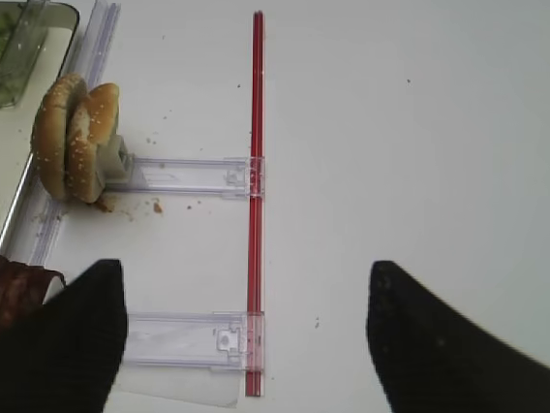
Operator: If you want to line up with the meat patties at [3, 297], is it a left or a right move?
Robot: Left.
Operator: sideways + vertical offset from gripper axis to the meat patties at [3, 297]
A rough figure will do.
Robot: Left by 14 cm / down by 10 cm.
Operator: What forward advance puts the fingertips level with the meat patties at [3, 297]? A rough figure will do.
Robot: 13 cm.
